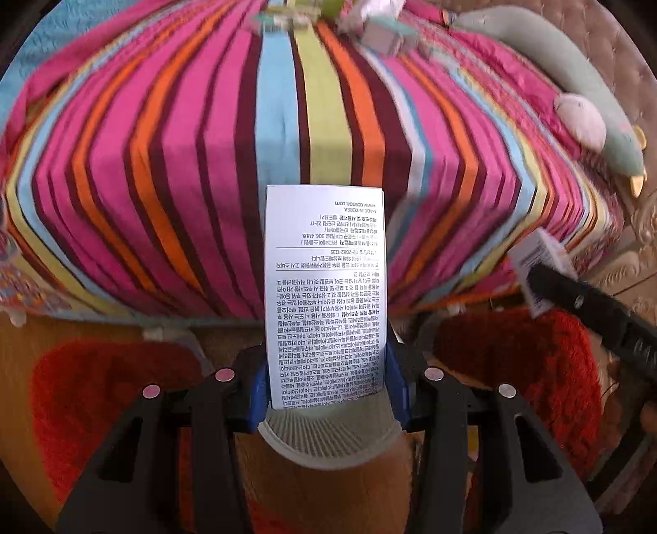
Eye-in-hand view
How far from the camera would you say the surface at (307, 118) is?
15.8 centimetres.

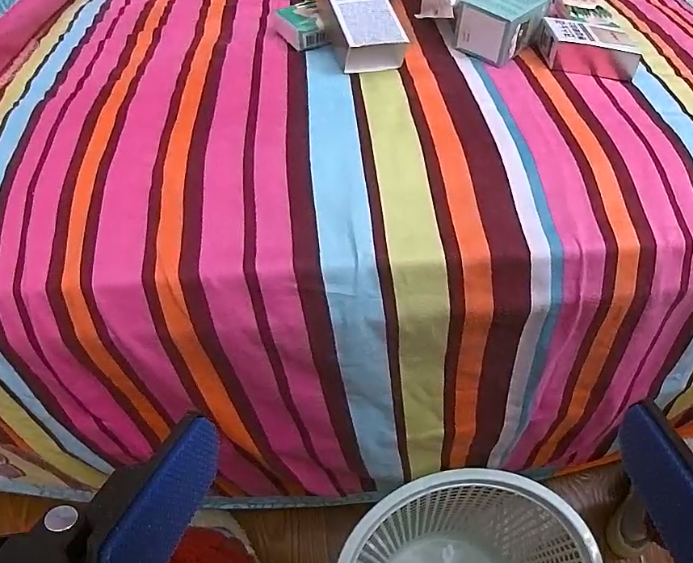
How far from the camera would you say the surface at (228, 422) is?
34.2 centimetres.

